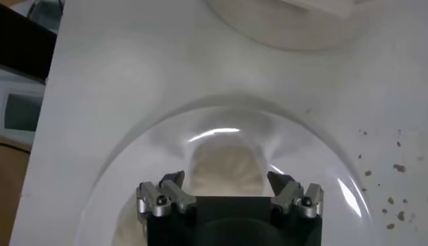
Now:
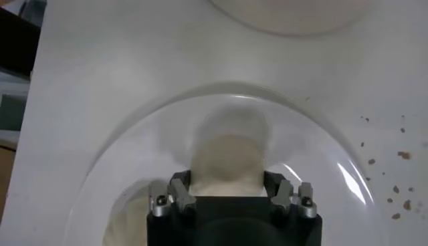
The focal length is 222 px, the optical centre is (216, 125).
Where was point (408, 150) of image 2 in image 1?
[403, 163]
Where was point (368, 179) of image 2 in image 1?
[364, 190]
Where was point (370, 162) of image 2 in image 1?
[366, 174]
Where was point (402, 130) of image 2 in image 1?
[398, 144]
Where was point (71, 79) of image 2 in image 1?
[83, 87]
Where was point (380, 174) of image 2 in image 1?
[376, 186]
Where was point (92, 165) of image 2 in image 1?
[101, 170]
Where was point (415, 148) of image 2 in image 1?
[410, 161]
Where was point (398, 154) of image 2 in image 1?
[393, 166]
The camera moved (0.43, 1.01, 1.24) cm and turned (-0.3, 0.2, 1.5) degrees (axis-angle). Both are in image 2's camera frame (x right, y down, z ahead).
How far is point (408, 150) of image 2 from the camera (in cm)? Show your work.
Same point in image 1: (403, 163)
Lens distortion: small
Without the rotation = (403, 163) rotated by (0.3, -0.2, -1.5) degrees = (402, 157)
Shift in y = 157 - 150 = 7 px, too small to triangulate
Depth by eye ≈ 25.8 cm
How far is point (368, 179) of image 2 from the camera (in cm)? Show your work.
Same point in image 1: (364, 190)
Lens distortion: small
Without the rotation = (364, 190) rotated by (0.3, -0.2, -1.5) degrees = (364, 185)
Shift in y = 185 - 179 = 6 px, too small to triangulate
Depth by eye ≈ 25.2 cm
